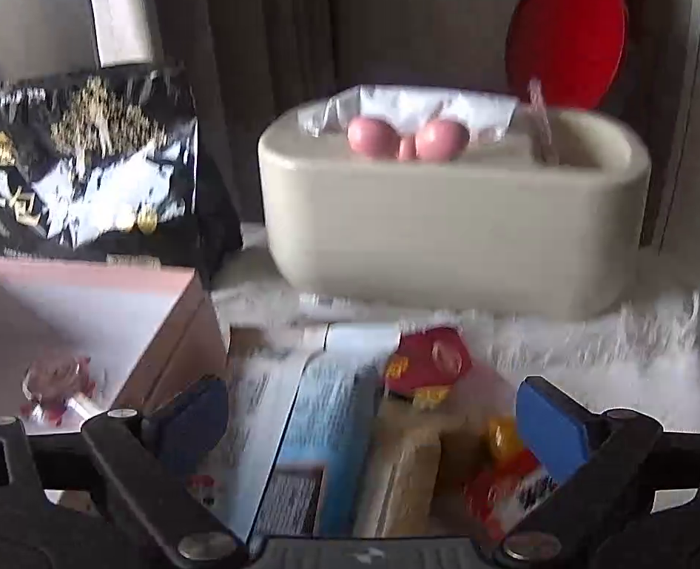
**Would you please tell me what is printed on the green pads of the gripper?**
The gripper's pads are blue rather than green, and no print is visible on them.

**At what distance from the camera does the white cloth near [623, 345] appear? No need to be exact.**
12 in

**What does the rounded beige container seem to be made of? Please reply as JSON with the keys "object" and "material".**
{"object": "rounded beige container", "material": "plastic"}

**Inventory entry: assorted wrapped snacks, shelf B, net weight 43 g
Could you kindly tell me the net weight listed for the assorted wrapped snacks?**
43 g

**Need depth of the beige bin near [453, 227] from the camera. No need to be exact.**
12 in

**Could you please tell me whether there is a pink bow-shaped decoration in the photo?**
Yes, there is a pink bow-shaped decoration in the photo.

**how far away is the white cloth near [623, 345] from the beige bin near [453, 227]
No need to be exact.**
5 in

